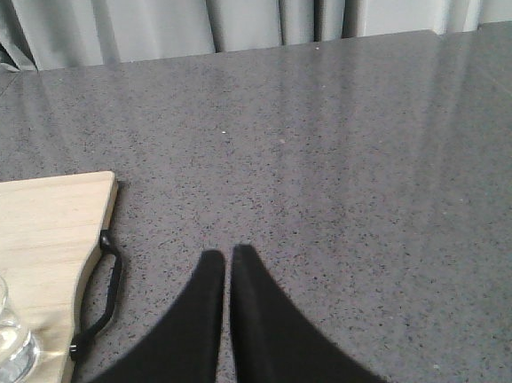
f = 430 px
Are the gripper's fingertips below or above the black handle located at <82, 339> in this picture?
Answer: above
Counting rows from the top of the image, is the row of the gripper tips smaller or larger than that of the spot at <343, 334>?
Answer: smaller
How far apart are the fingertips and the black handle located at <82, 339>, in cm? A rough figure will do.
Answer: 22 cm
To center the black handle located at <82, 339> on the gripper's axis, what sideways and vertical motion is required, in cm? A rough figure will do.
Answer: left 10 cm, down 14 cm
